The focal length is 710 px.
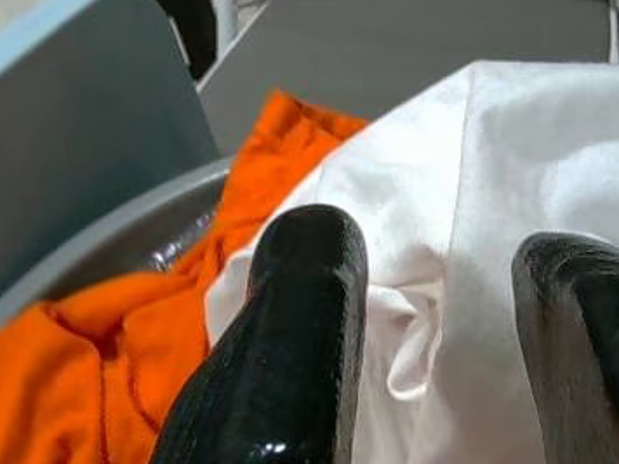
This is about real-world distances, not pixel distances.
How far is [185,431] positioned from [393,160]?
4.88 inches

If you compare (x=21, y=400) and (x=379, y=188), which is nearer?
(x=379, y=188)

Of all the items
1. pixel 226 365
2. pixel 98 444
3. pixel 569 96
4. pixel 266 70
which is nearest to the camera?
pixel 226 365

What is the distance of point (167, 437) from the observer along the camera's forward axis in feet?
0.213

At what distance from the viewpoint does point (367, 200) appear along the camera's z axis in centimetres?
17.1

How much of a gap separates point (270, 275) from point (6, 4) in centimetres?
84.7

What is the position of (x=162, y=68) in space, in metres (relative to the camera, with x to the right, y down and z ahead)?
(-0.073, -0.082, 0.360)

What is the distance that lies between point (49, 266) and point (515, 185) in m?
0.196

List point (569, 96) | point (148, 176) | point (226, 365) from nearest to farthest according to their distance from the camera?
point (226, 365) < point (569, 96) < point (148, 176)

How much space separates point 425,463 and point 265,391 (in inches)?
3.52

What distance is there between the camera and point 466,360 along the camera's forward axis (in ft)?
0.420

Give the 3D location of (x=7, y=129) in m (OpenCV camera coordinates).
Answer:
(-0.118, -0.040, 0.289)

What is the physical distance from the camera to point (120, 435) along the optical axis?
0.730 ft

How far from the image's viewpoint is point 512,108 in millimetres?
152

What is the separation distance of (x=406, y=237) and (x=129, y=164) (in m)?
0.228

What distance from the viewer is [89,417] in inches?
8.86

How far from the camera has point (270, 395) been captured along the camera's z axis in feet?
0.203

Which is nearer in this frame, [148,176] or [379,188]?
[379,188]

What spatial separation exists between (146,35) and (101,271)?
129 mm

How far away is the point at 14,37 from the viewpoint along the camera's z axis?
0.302 metres

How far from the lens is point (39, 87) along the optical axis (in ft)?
0.985

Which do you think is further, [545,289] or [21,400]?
[21,400]

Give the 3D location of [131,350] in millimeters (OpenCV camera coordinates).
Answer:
(-56, 38, 232)
